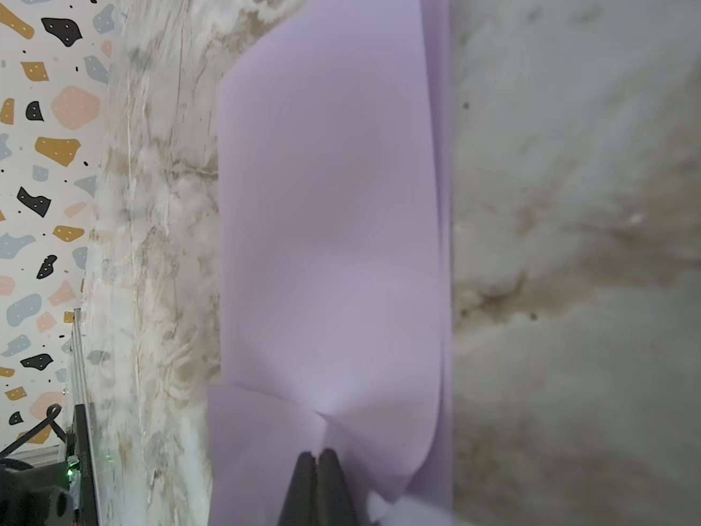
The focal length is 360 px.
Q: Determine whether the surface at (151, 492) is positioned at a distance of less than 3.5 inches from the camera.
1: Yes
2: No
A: 2
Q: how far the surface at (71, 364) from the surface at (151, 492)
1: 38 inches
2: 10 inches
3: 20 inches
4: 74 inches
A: 3
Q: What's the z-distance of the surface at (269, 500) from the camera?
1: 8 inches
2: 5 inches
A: 2
